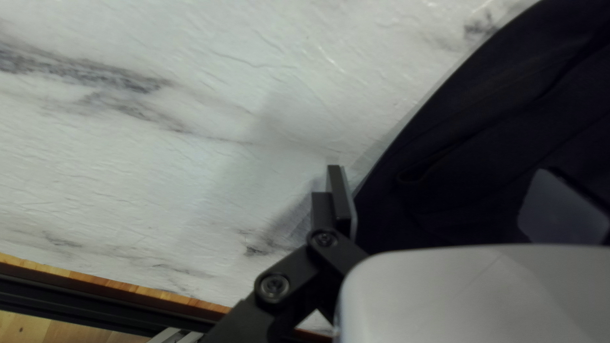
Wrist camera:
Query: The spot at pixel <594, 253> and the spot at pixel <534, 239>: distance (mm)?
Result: About 71 mm
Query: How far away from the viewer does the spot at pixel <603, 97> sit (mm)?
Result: About 158 mm
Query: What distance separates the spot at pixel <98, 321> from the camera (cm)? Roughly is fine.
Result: About 24 cm
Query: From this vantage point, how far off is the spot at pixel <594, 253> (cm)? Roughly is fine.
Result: About 8 cm
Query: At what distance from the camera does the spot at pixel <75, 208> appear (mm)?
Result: About 186 mm
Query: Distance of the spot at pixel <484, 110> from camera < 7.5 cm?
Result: No
